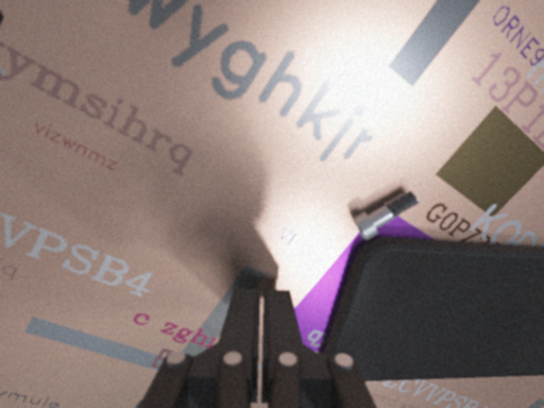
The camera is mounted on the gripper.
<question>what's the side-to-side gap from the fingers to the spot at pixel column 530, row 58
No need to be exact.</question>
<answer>right by 9cm</answer>
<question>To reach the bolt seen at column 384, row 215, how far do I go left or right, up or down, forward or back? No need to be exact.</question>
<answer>right by 4cm, up by 4cm and forward by 0cm</answer>
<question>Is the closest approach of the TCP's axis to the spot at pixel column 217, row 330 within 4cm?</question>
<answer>yes</answer>
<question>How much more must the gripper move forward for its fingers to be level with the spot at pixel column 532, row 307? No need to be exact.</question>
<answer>2cm</answer>
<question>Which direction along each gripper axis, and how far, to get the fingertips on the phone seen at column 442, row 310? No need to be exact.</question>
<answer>right by 8cm, down by 1cm and forward by 1cm</answer>
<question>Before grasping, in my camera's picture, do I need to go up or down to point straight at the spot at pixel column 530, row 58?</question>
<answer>up</answer>
